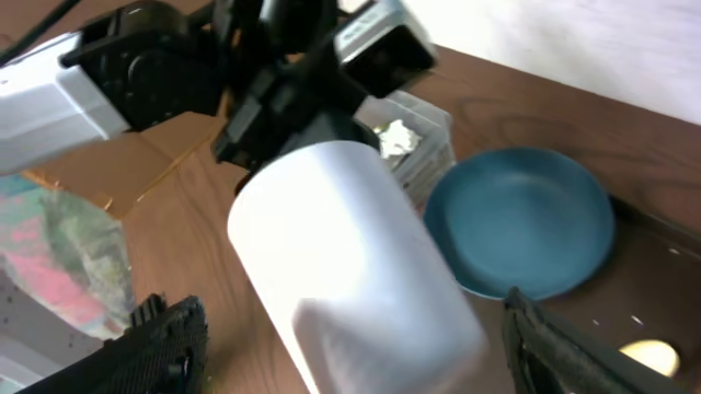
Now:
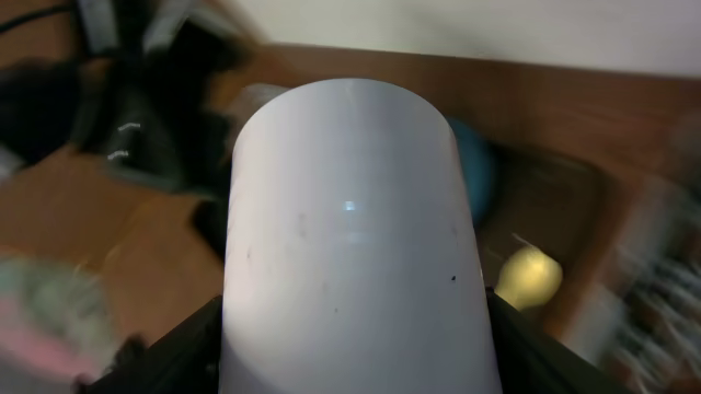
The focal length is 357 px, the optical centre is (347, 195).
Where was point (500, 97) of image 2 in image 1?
[630, 152]
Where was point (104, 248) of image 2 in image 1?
[133, 195]
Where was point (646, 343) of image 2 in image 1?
out of view
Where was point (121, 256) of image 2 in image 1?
[150, 208]
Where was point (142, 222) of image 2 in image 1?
[179, 178]
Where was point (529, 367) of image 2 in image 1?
on the gripper
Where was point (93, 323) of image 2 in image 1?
[106, 266]
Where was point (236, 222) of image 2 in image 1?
moved
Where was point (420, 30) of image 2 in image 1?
[547, 52]
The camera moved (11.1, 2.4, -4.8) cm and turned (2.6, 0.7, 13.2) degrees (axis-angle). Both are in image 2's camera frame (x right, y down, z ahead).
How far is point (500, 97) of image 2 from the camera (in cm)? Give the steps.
Match in image 1: (630, 152)
Lens distortion: small
With the camera's turn undone = (630, 152) rotated by (-2.6, -0.7, -13.2) degrees = (606, 107)
Shift in x = 606 - 500 = 106 px
Pixels from centre = 606 - 347 = 259 px
Depth = (focal length · move right - pixels from centre · move ahead) / shift = (357 · 11.1 - 259 · (-4.8)) / 106 = (3962.7 - (-1243.2)) / 106 = 5205.9 / 106 = 49.1 cm
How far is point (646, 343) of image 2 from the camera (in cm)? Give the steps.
Match in image 1: out of view, so can't triangulate
Depth ≈ 28.9 cm
